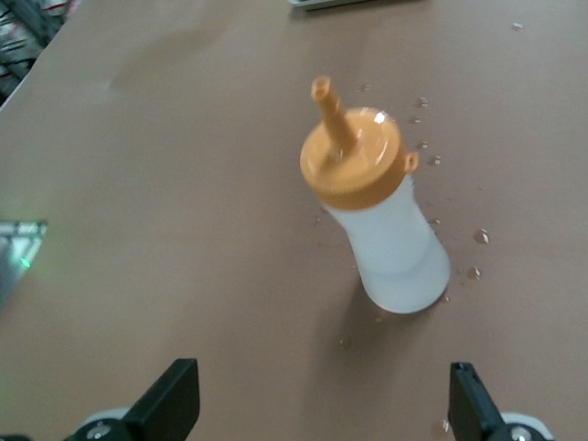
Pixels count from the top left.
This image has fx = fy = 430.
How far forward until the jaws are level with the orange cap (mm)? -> 57 millimeters
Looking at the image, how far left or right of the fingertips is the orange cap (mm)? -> 11 millimeters right
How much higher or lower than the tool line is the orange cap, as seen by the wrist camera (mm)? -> 79 millimeters up
